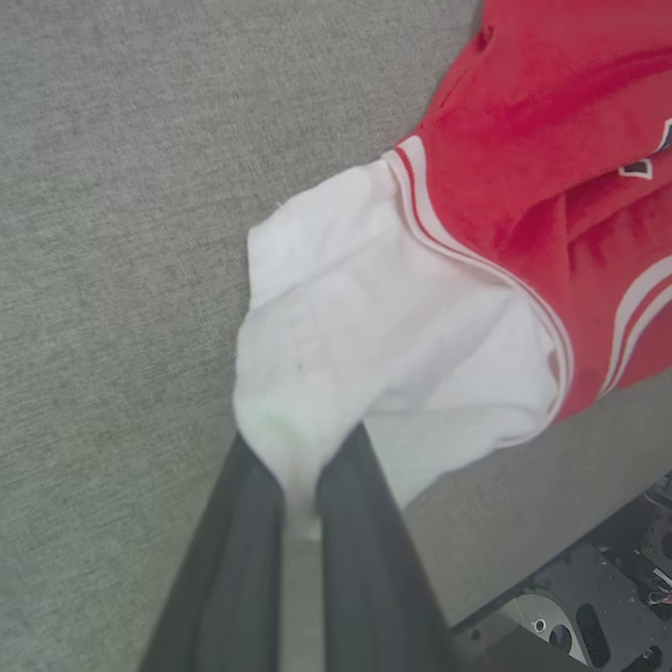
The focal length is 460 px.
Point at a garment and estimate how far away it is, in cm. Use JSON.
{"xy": [597, 220], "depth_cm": 18.3}
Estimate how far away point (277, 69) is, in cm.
16.5
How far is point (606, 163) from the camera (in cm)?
17.4
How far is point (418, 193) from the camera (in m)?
0.16
